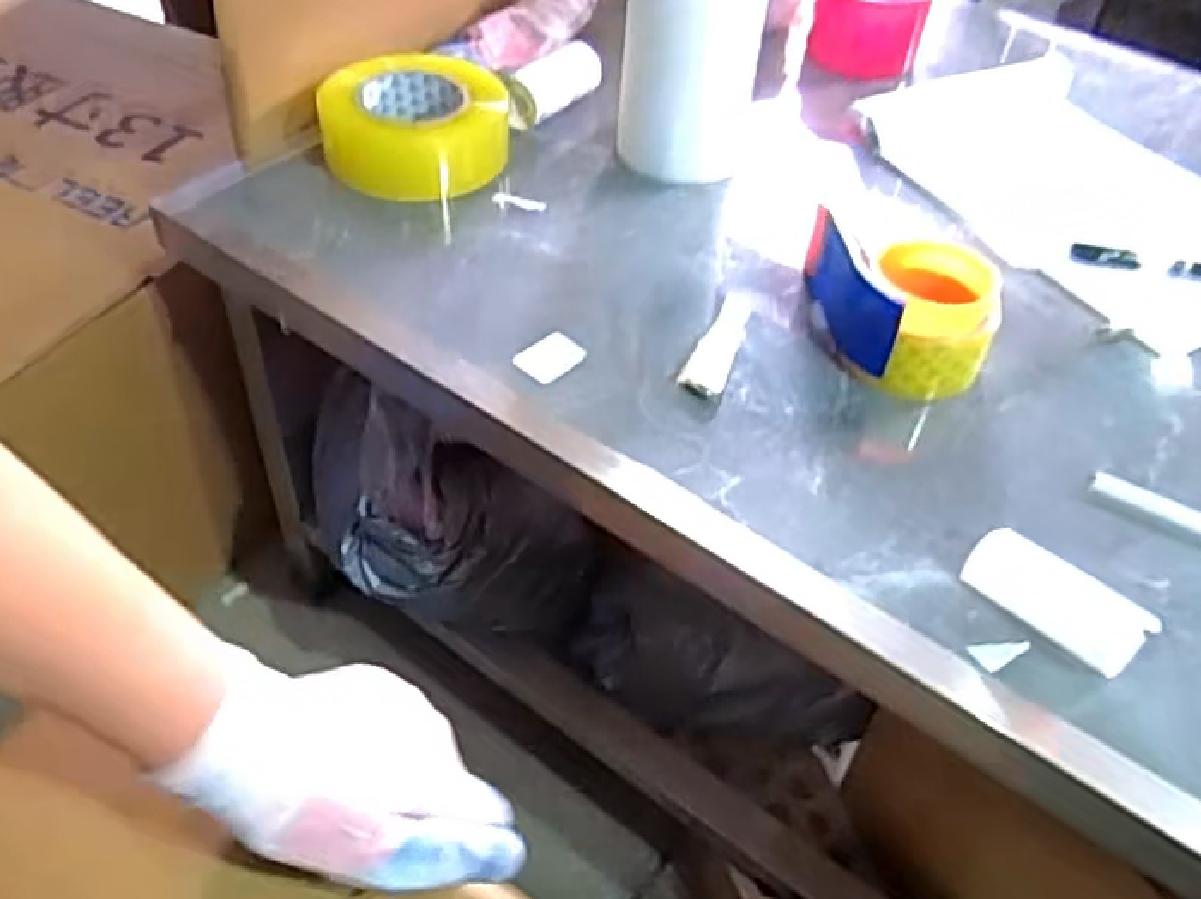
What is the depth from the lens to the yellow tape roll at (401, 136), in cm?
82.1
